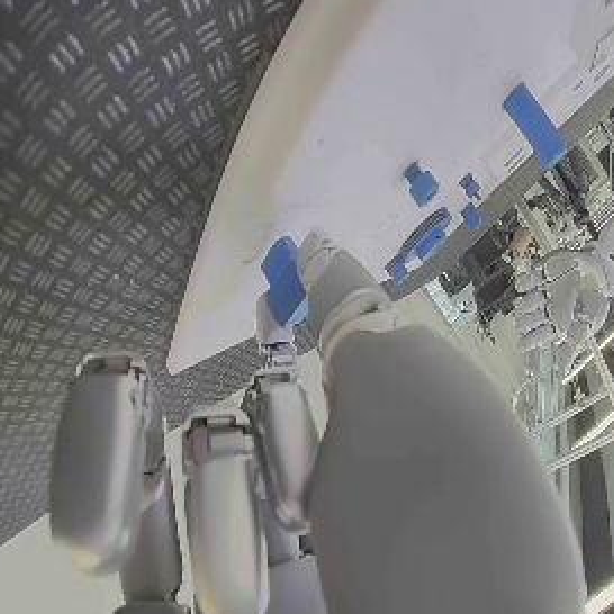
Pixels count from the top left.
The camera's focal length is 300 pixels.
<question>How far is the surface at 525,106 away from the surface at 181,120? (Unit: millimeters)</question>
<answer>Around 160 mm.</answer>
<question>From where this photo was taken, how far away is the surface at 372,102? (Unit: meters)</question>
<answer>Its depth is about 0.088 m.</answer>
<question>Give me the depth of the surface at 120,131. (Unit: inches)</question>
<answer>2.8 in from the camera.</answer>
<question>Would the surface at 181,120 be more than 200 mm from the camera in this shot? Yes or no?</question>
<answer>No.</answer>
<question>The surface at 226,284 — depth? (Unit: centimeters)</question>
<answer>It's roughly 14.7 cm from the lens.</answer>
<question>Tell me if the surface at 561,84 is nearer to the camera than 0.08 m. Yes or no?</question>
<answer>No.</answer>
